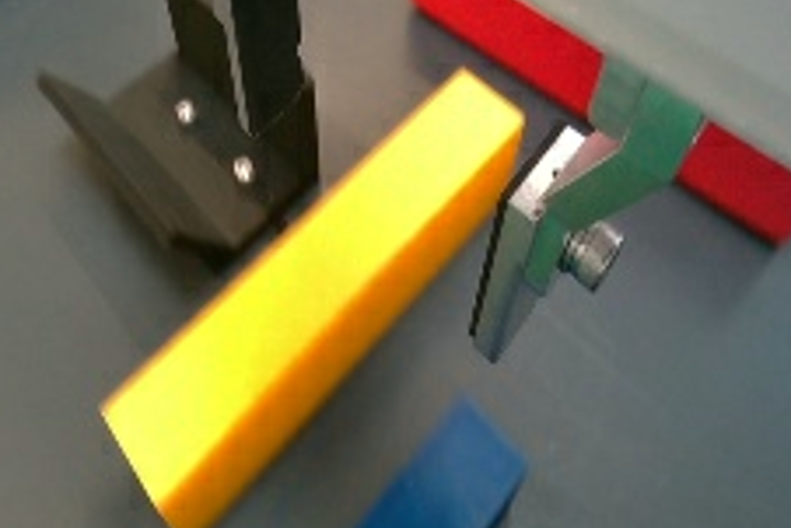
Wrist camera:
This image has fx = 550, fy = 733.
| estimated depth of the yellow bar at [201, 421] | 19.0 centimetres |
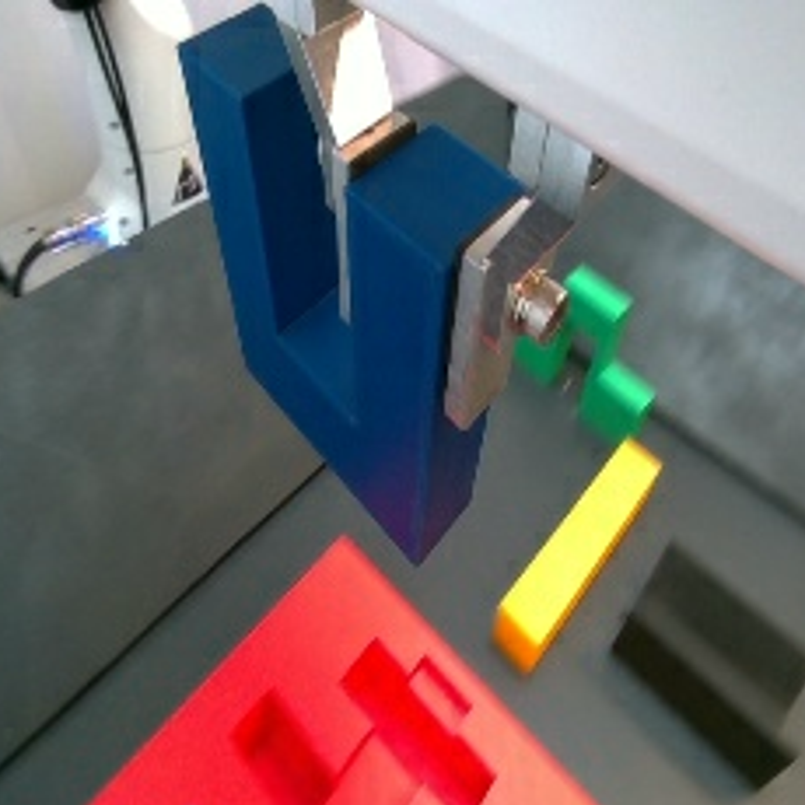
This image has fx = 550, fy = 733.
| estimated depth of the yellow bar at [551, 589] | 43.1 centimetres |
